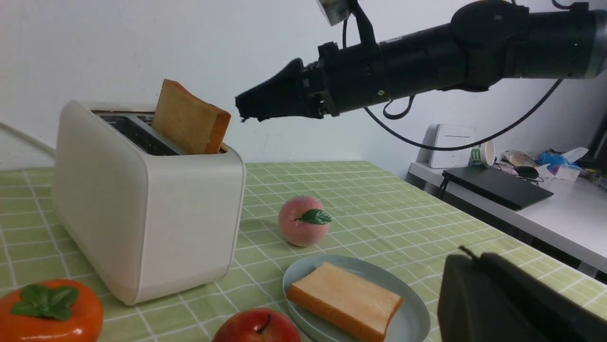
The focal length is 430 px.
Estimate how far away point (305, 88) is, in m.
0.408
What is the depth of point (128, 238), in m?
0.406
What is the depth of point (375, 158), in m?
1.277
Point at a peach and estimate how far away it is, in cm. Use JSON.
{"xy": [304, 219], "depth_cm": 62.3}
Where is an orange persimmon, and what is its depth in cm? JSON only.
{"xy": [51, 311], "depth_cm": 33.9}
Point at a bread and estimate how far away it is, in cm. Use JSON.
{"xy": [335, 295], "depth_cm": 49.4}
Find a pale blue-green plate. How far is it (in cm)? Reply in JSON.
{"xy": [409, 324], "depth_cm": 53.2}
